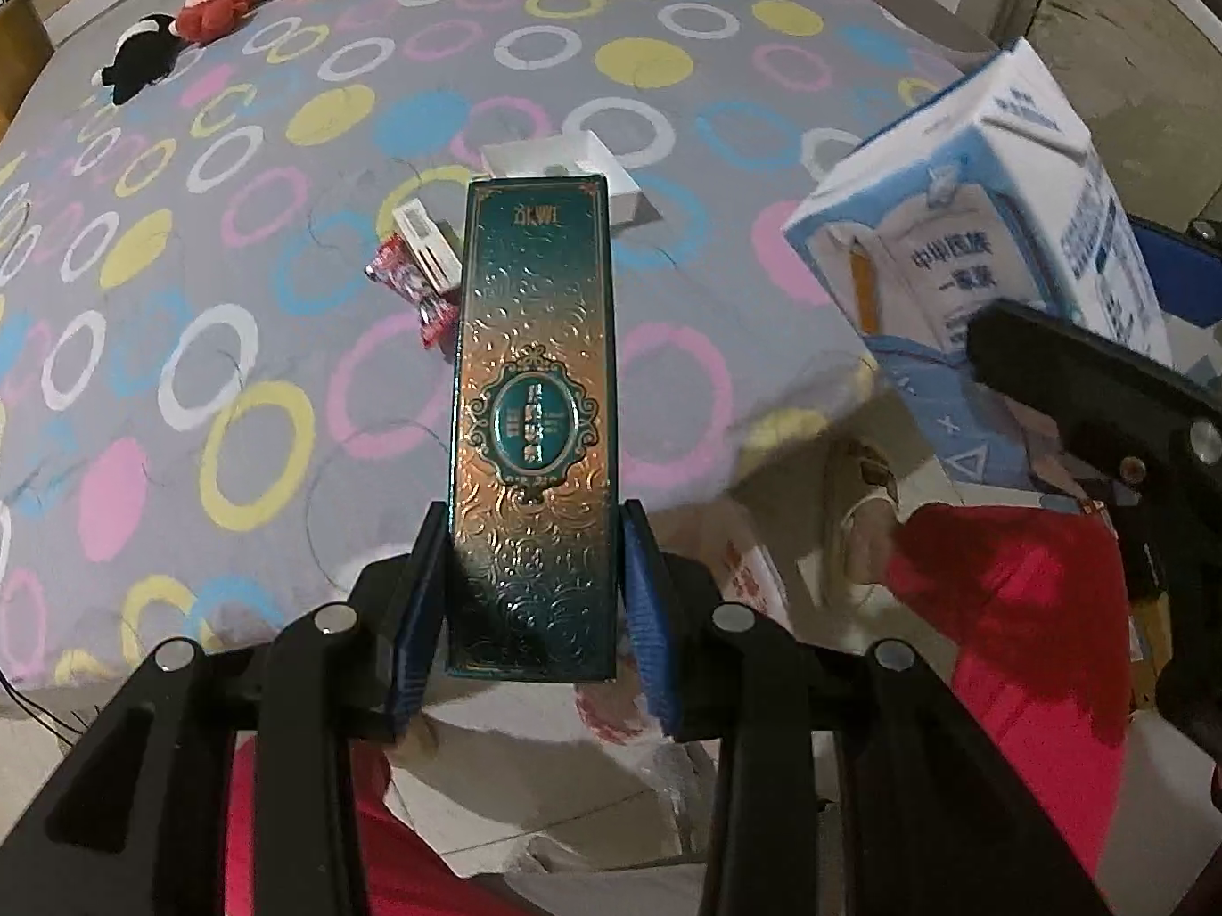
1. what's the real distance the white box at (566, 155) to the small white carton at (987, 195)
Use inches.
16.8
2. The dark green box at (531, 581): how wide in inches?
1.4
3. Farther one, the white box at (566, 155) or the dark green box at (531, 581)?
white box
